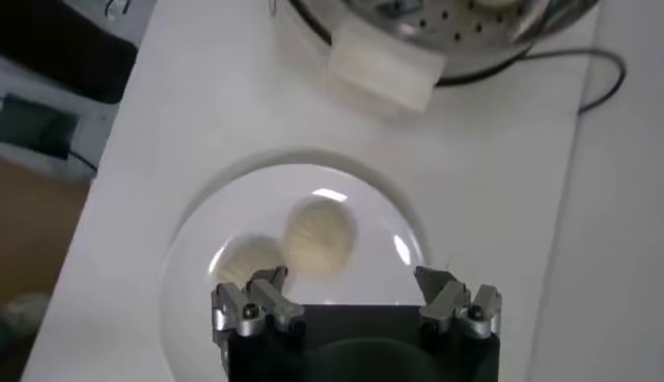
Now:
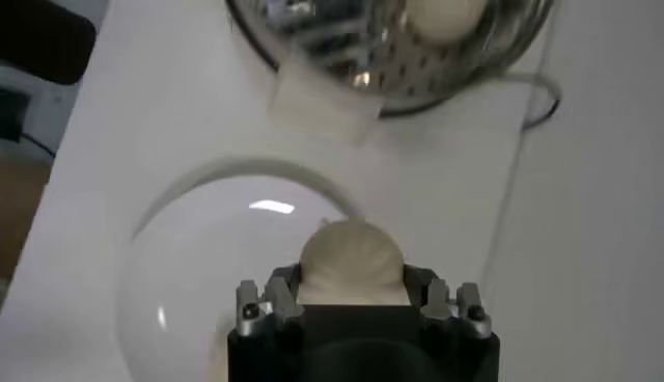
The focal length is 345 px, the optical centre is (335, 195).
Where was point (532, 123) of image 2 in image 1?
[590, 104]
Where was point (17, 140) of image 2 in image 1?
[65, 157]
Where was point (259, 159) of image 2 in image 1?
[301, 151]
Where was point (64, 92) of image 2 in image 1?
[109, 111]
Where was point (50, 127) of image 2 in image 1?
[93, 144]
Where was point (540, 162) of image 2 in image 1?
[605, 145]
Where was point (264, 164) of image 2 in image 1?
[305, 157]
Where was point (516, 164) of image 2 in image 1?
[575, 151]
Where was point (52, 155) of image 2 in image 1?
[94, 168]
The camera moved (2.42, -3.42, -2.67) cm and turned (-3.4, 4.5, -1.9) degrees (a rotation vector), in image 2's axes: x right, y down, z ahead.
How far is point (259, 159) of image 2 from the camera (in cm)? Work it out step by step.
Match in image 1: (301, 151)
Lens distortion: small
With the camera's turn undone = (301, 151) rotated by (3.4, -4.5, 1.9) degrees = (275, 128)
Disparity in y = 128 − 159 = -31 px
Pixels from centre = 128 − 195 = -67 px
Depth = (focal length × move down − pixels from centre × move ahead) / disparity = (345 × (-3.42) − (-67) × (-2.67)) / (-31) = (-1179.9 − 178.89) / (-31) = -1358.79 / (-31) = 43.8 cm
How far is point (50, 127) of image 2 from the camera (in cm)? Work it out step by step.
Match in image 1: (93, 144)
Lens distortion: small
With the camera's turn undone = (93, 144) rotated by (3.4, -4.5, 1.9) degrees = (49, 110)
Disparity in y = 110 − 127 = -17 px
Pixels from centre = 110 − 195 = -85 px
Depth = (focal length × move down − pixels from centre × move ahead) / disparity = (345 × (-3.42) − (-85) × (-2.67)) / (-17) = (-1179.9 − 226.95) / (-17) = -1406.85 / (-17) = 82.8 cm
